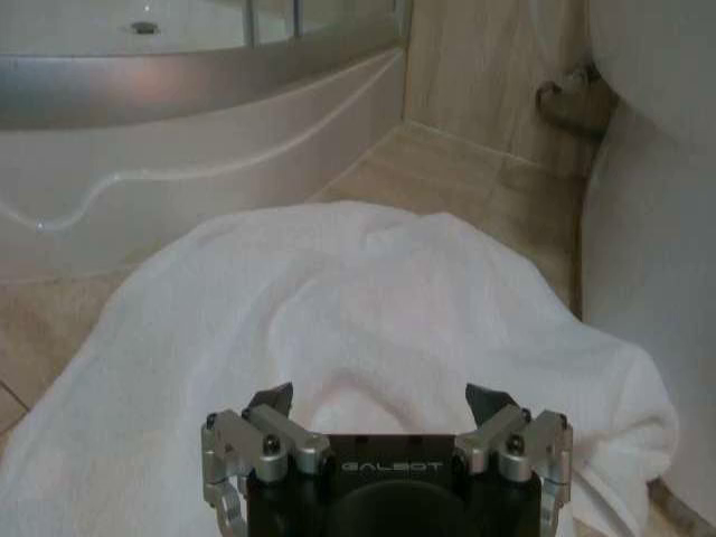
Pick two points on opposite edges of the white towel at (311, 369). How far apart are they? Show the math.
True span: about 54.1 cm
Edge pixels: (65, 371), (655, 368)
Span in the image = sqrt((655 - 65)^2 + (371 - 368)^2) = 590 px
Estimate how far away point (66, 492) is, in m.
0.280
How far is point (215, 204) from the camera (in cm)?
51.5
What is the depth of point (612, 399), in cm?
30.6
